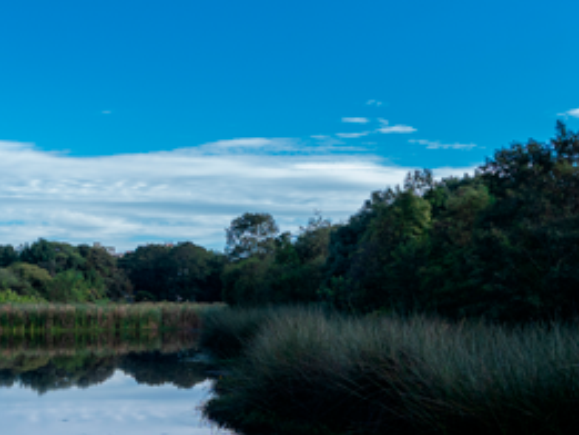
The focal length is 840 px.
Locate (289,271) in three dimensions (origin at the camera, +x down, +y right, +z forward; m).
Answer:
(2.30, -0.18, 34.72)

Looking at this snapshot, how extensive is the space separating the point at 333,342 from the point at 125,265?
6246 cm

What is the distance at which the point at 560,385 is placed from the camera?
10.4 meters

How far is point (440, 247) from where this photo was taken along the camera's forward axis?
22.8m

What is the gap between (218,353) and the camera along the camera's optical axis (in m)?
27.1

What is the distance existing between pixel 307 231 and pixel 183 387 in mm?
18696

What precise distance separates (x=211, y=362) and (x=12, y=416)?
471 inches

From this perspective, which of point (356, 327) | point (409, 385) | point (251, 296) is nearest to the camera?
point (409, 385)

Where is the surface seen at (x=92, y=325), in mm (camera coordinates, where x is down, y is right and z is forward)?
(5488, -10042, 41073)

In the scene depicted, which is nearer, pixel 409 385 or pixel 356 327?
pixel 409 385

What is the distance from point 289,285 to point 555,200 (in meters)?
17.6

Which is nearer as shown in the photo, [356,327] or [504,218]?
[356,327]

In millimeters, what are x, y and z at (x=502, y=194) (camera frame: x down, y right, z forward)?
(-444, 4499, 19692)

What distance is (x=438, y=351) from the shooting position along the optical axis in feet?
38.3

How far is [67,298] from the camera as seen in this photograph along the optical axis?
51970mm

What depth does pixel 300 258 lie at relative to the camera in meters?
37.1

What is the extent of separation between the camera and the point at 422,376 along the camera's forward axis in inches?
436

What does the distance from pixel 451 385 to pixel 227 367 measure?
39.3ft

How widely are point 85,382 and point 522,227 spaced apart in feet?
36.4

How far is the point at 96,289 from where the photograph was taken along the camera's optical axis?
6211 cm

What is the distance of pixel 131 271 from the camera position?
72247mm

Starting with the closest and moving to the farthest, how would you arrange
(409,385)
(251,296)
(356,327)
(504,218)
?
1. (409,385)
2. (356,327)
3. (504,218)
4. (251,296)
